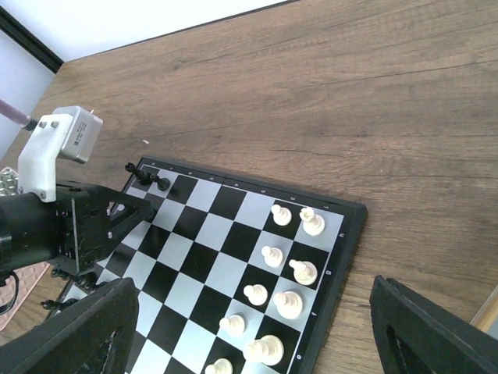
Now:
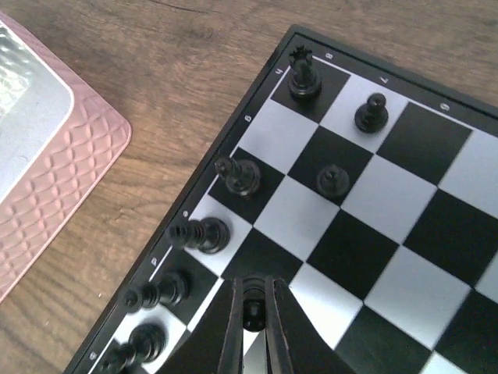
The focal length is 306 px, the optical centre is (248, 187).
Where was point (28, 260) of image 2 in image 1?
[24, 293]
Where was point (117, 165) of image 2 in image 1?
hidden
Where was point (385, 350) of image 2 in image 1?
[163, 278]
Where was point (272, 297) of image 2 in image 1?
on the gripper
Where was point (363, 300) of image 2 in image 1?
[156, 259]
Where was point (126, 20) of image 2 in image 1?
[83, 167]
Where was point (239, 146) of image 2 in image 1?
[117, 209]
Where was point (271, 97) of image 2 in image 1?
[131, 186]
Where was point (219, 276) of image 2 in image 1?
[104, 267]
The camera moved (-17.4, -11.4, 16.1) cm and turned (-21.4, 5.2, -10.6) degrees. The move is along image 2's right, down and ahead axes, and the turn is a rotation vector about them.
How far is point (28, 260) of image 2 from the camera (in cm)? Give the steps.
In image 1: (24, 293)
Lens distortion: small
Corrected for the turn = (24, 293) rotated by (21.4, -5.2, 10.6) degrees = (-19, 132)
Disparity in y = 132 - 260 = -128 px
Pixels from centre = 132 - 187 = -55 px
Depth = (focal length × move down - pixels from centre × move ahead) / disparity = (306 × (-11.4) - (-55) × 16.1) / (-128) = (-3488.4 - (-885.5)) / (-128) = -2602.9 / (-128) = 20.3 cm
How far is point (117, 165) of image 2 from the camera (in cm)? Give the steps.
In image 1: hidden, so can't triangulate
Depth ≈ 20.8 cm
